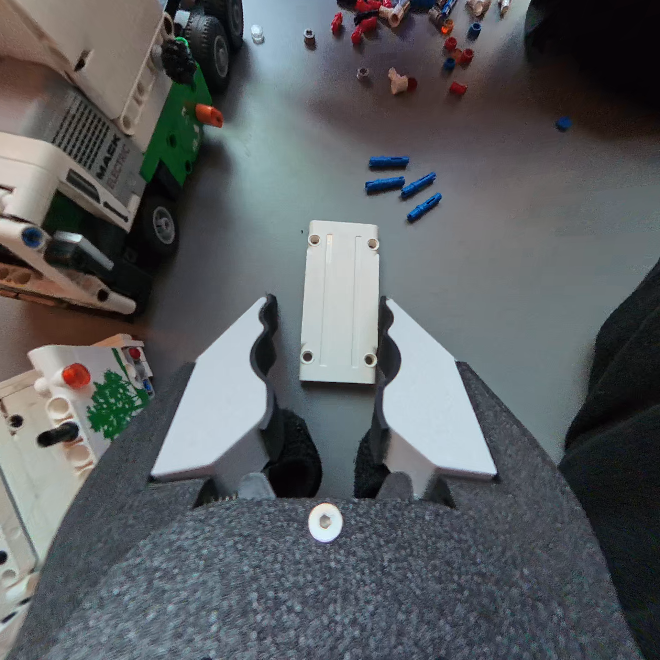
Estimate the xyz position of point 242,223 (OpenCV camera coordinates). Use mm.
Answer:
(-51, -61, 159)

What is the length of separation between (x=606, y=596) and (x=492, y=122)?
0.23 m

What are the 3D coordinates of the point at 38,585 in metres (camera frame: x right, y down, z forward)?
(-0.048, 0.042, 0.046)

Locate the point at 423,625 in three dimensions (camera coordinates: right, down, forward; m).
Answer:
(0.013, 0.042, 0.039)

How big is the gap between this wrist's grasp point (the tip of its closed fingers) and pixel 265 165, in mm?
94

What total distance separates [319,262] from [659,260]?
20.9 centimetres

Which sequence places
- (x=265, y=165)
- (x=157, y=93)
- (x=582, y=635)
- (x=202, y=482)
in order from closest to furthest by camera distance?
1. (x=582, y=635)
2. (x=202, y=482)
3. (x=157, y=93)
4. (x=265, y=165)

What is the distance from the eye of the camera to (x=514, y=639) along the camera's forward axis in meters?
0.04

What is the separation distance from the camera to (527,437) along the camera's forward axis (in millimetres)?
69

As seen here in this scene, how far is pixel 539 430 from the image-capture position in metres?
0.15

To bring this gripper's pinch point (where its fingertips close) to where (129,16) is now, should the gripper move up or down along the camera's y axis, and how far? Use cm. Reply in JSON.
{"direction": "up", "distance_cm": 9.4}

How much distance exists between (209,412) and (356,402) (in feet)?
0.28

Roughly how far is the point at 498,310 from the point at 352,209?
104 millimetres

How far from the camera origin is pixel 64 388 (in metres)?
0.09

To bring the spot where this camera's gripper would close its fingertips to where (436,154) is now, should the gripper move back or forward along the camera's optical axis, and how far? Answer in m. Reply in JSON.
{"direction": "forward", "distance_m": 0.023}

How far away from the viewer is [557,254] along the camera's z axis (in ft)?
0.55

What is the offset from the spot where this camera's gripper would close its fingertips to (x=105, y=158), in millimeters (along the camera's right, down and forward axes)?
(-81, -48, -52)

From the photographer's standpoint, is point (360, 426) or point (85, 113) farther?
point (360, 426)

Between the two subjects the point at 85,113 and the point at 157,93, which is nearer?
the point at 85,113

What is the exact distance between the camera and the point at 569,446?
0.15m

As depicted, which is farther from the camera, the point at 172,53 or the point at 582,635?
the point at 172,53

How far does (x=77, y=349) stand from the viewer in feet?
0.32

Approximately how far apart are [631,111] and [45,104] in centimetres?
32.3

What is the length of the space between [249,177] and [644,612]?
0.26m

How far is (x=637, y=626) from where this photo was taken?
0.331 ft

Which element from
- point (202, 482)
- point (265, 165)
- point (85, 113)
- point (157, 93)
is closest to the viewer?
point (202, 482)

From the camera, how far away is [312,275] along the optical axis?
150 mm
